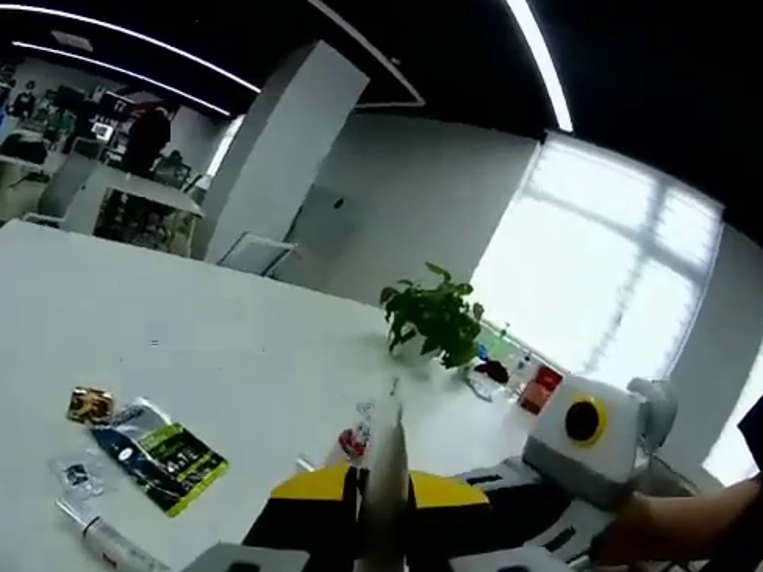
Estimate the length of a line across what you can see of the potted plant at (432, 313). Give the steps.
Actual size ≈ 36.8 cm
Edge pixels: (381, 298), (480, 327)
Apparent size = √((480 − 381)² + (327 − 298)²) = 103 px
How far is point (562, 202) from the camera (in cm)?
225.2
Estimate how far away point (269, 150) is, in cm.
251.8
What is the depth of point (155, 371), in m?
0.436
